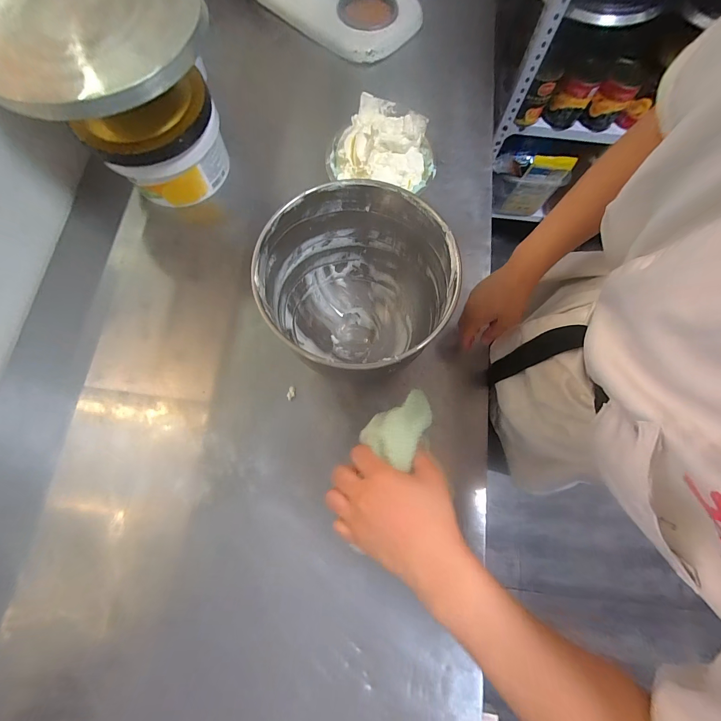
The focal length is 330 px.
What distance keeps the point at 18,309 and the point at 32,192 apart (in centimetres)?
23.1

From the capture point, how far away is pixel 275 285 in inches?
17.23

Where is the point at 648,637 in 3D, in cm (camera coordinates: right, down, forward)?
(88.7, 85.1, 100.9)

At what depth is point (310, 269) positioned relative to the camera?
50.4 centimetres

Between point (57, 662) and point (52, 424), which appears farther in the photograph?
point (52, 424)

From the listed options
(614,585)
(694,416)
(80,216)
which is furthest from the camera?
(614,585)

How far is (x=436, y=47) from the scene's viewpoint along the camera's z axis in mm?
761

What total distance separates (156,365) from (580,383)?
0.598m

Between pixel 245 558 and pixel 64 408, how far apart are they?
23.57 inches

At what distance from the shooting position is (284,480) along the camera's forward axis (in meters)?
0.487

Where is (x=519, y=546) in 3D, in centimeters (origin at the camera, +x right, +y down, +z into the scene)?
(55.5, 64.8, 114.2)

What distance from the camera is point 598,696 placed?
222mm

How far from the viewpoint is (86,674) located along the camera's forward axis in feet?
1.430

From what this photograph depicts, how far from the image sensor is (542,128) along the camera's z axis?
909mm

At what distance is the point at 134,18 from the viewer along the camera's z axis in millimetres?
400

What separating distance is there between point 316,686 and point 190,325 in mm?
547

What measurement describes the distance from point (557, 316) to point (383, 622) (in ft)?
1.508

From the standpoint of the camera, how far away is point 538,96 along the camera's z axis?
83.7 centimetres

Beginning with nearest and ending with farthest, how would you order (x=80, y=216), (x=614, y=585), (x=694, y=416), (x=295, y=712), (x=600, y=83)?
(x=694, y=416), (x=295, y=712), (x=80, y=216), (x=600, y=83), (x=614, y=585)

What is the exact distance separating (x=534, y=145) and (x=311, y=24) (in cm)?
66.7

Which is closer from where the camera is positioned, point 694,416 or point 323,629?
point 694,416

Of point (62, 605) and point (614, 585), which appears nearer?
point (62, 605)

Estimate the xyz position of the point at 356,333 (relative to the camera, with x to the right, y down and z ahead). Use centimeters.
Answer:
(-0.6, -4.5, 54.5)
